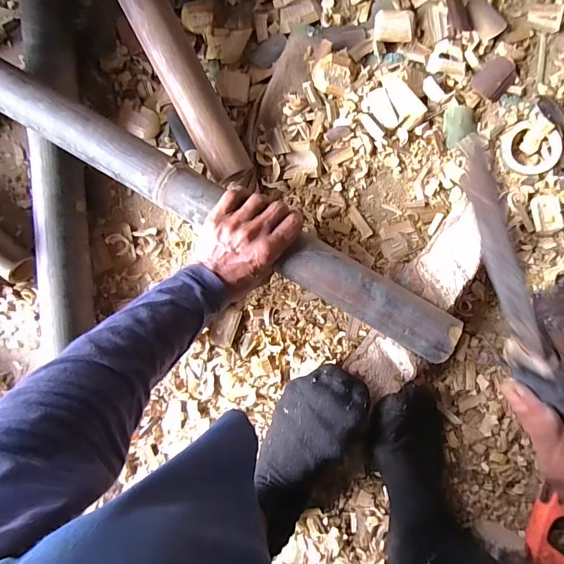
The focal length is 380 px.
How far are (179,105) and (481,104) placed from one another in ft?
1.33

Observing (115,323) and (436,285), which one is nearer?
(115,323)

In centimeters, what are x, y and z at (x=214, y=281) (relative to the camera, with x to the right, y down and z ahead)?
(-7.3, -0.1, 41.8)

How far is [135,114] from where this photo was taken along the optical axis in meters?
0.55

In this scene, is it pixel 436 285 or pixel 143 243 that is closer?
pixel 436 285

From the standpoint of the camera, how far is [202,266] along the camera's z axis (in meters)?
0.42

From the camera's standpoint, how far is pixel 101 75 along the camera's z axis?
559 mm

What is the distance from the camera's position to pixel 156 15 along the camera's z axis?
45.3 centimetres

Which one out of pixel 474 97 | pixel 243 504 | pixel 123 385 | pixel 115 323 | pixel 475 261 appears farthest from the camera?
pixel 474 97

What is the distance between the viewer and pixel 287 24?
1.731 ft

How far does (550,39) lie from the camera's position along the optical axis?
496 millimetres

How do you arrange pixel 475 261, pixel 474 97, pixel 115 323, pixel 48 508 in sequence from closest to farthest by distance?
pixel 48 508
pixel 115 323
pixel 475 261
pixel 474 97

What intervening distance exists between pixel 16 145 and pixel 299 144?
417mm

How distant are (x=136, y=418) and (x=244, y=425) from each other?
0.362 ft

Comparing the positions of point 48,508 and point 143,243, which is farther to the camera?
point 143,243

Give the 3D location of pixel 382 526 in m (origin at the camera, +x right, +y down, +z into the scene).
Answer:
(0.136, 0.328, 0.508)

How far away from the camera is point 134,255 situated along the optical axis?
1.811 feet

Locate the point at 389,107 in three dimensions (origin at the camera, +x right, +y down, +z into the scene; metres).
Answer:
(0.147, -0.236, 0.498)

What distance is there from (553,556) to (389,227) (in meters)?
0.46

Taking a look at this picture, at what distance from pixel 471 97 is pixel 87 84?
53.9 centimetres

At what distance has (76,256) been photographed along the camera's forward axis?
51.4 cm

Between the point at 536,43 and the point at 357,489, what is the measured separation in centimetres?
66.0

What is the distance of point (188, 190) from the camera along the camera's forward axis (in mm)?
439
